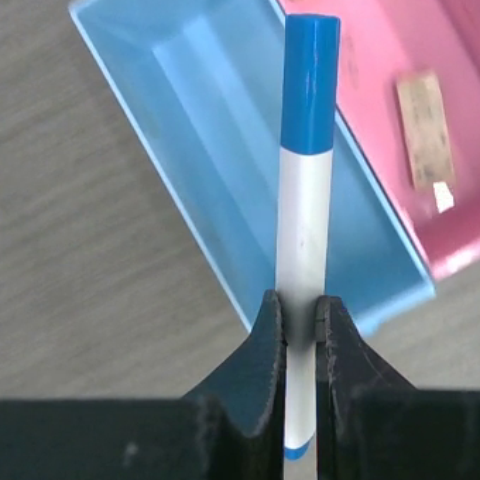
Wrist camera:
The distance from the camera to the light-blue translucent bin at pixel [182, 31] is 282 millimetres.
At its longest, the beige eraser at pixel [421, 102] measures roughly 52 millimetres.
From the lens, the beige eraser at pixel [421, 102] is about 264 millimetres away.
The breadth of the beige eraser at pixel [421, 102] is about 21 millimetres.
